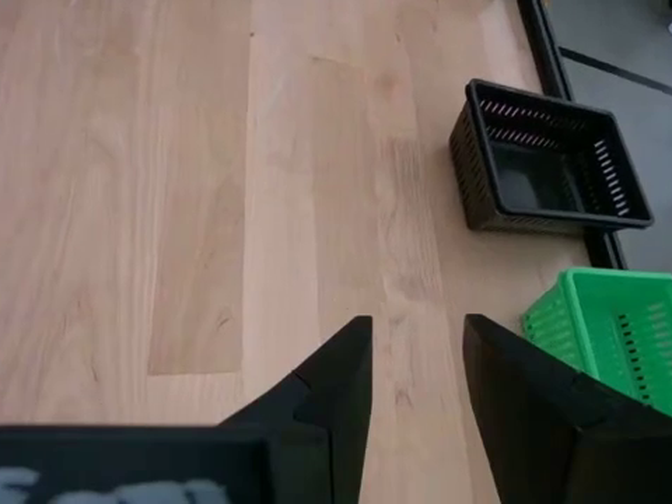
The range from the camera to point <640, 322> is 32.9 centimeters.
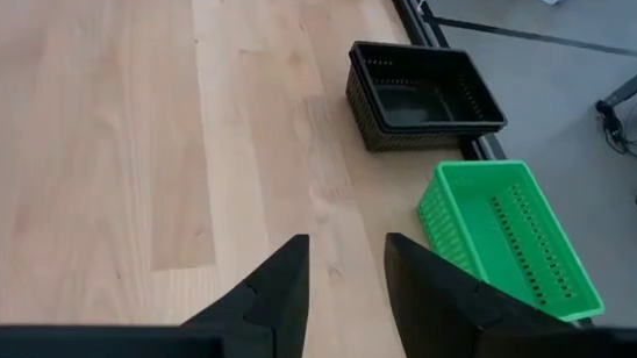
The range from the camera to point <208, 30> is 43.0 centimeters.
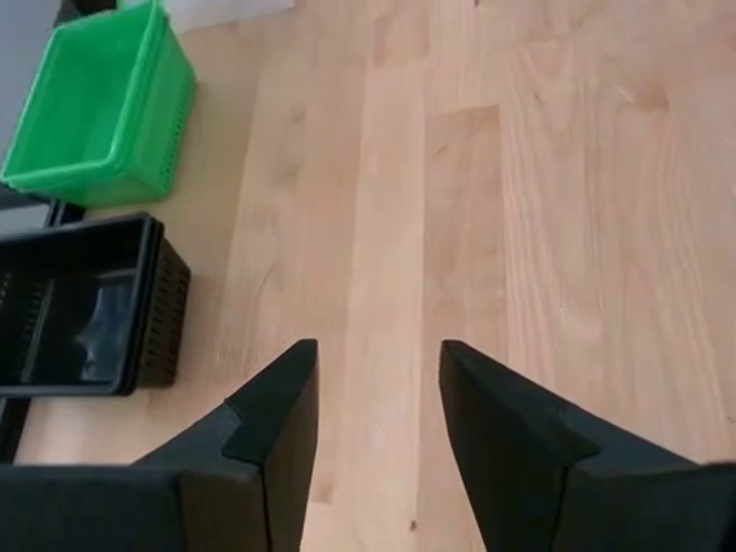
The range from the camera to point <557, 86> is 31.9 centimeters.
